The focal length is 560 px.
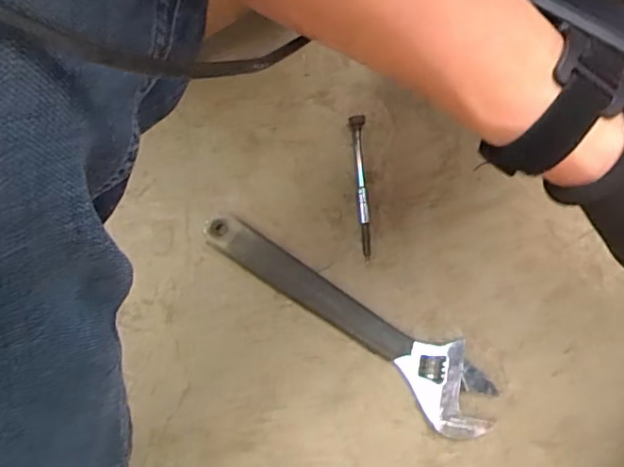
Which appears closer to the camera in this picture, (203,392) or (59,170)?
(59,170)

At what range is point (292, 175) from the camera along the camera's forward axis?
549 millimetres

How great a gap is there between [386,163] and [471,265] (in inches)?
4.90

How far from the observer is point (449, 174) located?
1.750 ft

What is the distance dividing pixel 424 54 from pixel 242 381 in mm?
350

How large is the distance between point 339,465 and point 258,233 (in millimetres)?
212

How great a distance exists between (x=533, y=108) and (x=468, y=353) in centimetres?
30.5

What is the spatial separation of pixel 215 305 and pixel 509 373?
0.871ft

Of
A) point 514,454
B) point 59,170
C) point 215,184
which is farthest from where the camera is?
point 215,184

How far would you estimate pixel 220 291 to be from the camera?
20.20 inches

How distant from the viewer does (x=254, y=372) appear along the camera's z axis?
49.8 centimetres

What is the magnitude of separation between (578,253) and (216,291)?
12.99 inches

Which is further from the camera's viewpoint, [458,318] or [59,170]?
[458,318]

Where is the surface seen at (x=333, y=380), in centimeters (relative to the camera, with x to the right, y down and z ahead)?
(1.8, 12.9, 49.2)

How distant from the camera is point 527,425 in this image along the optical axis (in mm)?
480

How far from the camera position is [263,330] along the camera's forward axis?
508mm

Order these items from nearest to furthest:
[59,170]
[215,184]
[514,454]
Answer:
[59,170] < [514,454] < [215,184]

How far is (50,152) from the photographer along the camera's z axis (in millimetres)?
139

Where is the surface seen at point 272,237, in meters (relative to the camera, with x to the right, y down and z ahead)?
(-0.036, 0.004, 0.526)

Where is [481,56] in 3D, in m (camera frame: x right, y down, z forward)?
(0.069, -0.073, 0.231)

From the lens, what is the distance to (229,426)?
1.590 feet

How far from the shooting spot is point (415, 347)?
1.589 ft

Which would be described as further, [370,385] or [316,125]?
[316,125]
